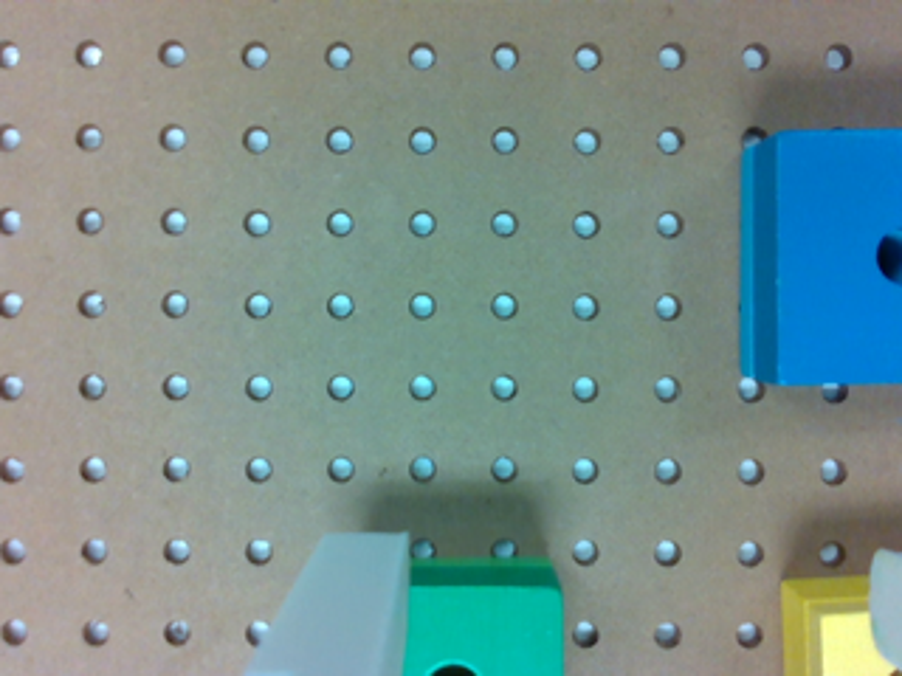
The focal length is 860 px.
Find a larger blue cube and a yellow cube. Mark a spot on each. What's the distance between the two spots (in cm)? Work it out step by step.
Larger blue cube: pixel (824, 254), depth ≈ 23.4 cm
Yellow cube: pixel (830, 626), depth ≈ 3.0 cm
Difference across the image ≈ 9.3 cm
Depth difference = 23.4 − 3.0 = 20.4 cm
Straight-line distance = √(difference across the image² + depth difference²) = √(9.3² + 20.4²) = 22.4 cm
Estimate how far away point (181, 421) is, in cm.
26.1
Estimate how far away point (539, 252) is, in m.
0.260
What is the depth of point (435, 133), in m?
0.260
